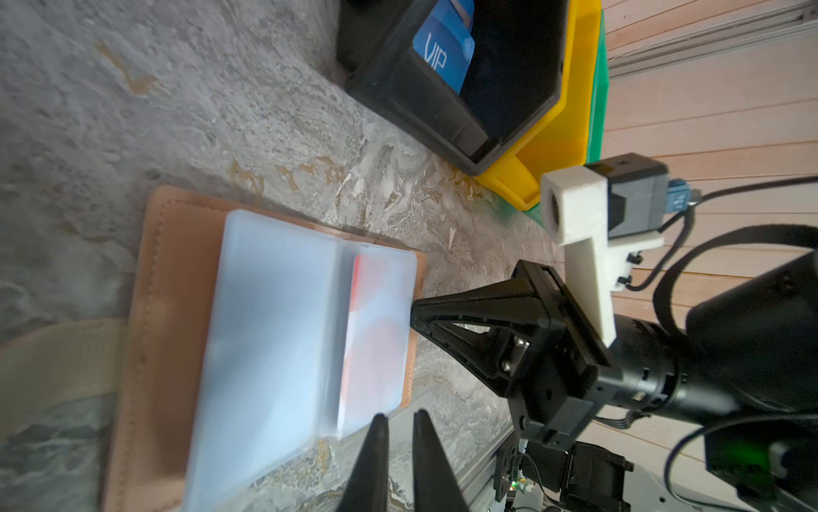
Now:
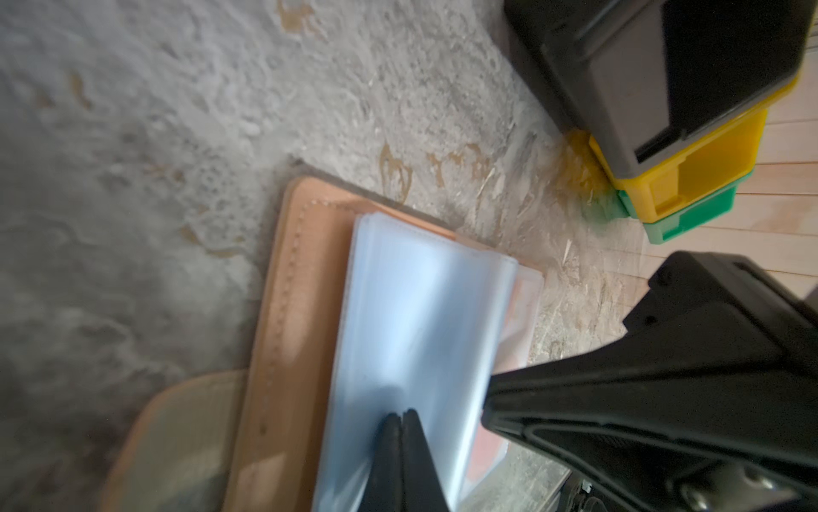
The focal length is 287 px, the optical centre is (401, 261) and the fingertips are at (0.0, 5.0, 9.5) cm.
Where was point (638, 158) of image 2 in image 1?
[473, 160]
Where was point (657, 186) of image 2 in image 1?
[508, 180]
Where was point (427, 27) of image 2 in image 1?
[262, 79]
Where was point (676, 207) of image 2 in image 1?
[538, 196]
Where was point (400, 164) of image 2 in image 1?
[250, 175]
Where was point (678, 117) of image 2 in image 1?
[493, 130]
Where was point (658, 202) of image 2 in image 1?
[523, 194]
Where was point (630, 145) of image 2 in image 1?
[460, 150]
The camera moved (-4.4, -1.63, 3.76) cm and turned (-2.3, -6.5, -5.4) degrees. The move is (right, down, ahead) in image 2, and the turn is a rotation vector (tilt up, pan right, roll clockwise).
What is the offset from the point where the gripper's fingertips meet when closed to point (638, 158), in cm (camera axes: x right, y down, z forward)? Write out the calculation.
Match in image 1: (473, 160)
Lens distortion: small
With the camera's turn undone = (473, 160) rotated by (2.3, 6.5, 5.4) degrees = (521, 152)
Parallax in x = 521 - 638 = -117 px
Pixels from centre = 521 - 401 = 120 px
Depth = (focal length * move right - pixels from centre * move ahead) / parallax = (287 * (-4.4) - 120 * 3.76) / (-117) = (-1262.8 - 451.2) / (-117) = -1714 / (-117) = 14.6 cm
Right of the camera ≈ 12.1 cm
Down from the camera ≈ -4.9 cm
Offset = (right, down, depth) - fingertips = (12.1, -4.9, 14.6) - (0.0, 5.0, 9.5) = (12.1, -9.9, 5.1) cm
If I closed now, would that point be between the fingertips? no
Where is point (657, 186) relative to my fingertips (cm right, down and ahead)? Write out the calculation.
Match in image 1: (508, 180)
Lens distortion: small
With the camera's turn undone = (508, 180) rotated by (2.3, 6.5, 5.4) degrees = (557, 176)
Parallax in x = 557 - 657 = -100 px
Pixels from centre = 557 - 401 = 156 px
Depth = (focal length * move right - pixels from centre * move ahead) / parallax = (287 * (-4.4) - 156 * 3.76) / (-100) = (-1262.8 - 586.56) / (-100) = -1849.36 / (-100) = 18.5 cm
Right of the camera ≈ 16.6 cm
Down from the camera ≈ -4.6 cm
Offset = (right, down, depth) - fingertips = (16.6, -4.6, 18.5) - (0.0, 5.0, 9.5) = (16.6, -9.6, 9.0) cm
If I closed now, would that point be between the fingertips? no
